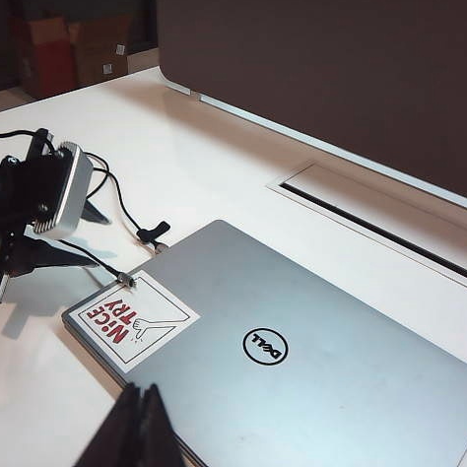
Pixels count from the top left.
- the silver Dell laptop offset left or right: 9.5 centimetres to the right.
